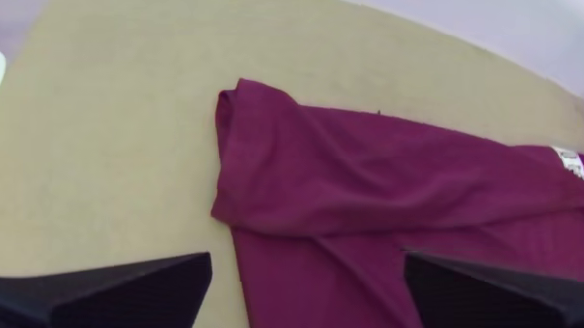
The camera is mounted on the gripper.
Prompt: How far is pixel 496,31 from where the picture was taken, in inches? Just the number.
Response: 19.7

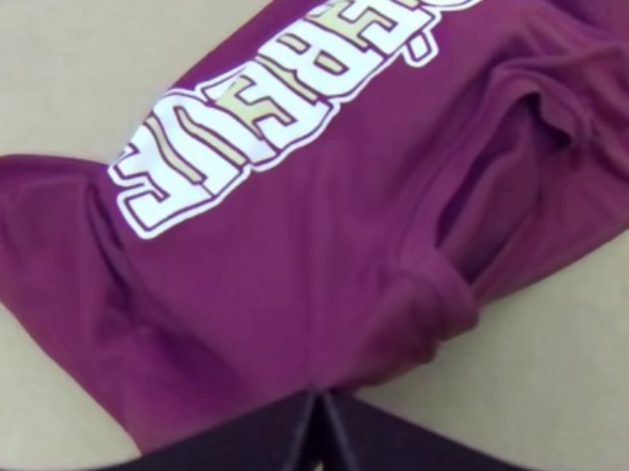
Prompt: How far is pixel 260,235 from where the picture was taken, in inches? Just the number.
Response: 8.8

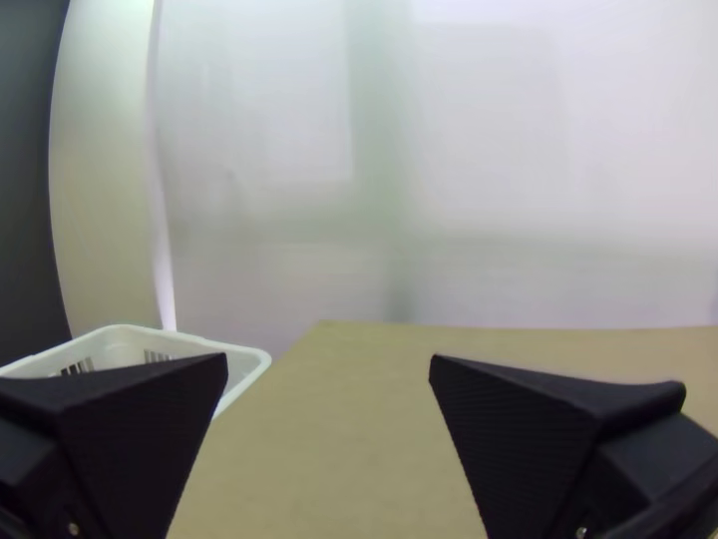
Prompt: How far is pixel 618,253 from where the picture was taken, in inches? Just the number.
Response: 21.0

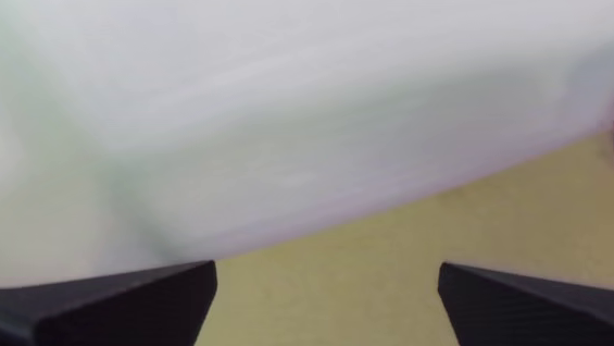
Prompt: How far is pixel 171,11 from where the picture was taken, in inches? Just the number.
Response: 13.5

